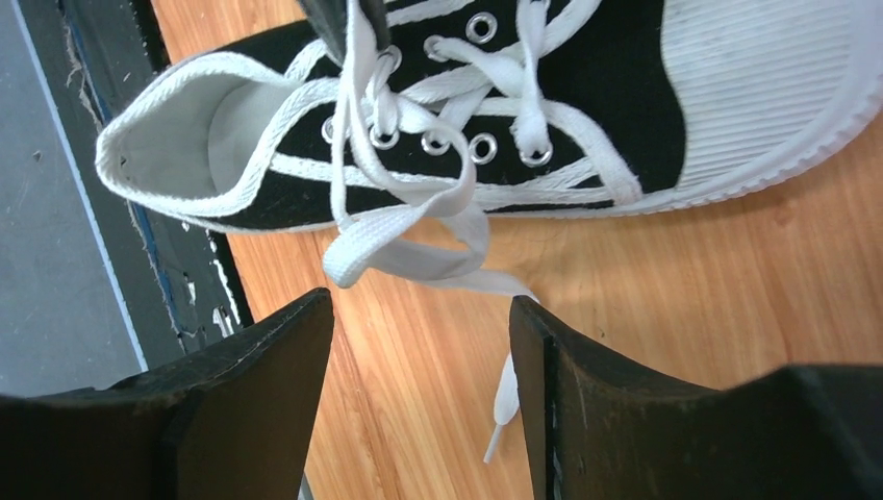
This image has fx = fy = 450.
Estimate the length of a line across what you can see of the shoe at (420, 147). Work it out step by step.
Physical size ≈ 22.2 cm
Endpoints: (97, 147), (840, 147)
Size in pixels = 840 - 97 = 743 px
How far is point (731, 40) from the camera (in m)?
0.10
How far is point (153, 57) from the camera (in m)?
0.28
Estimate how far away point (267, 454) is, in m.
0.09
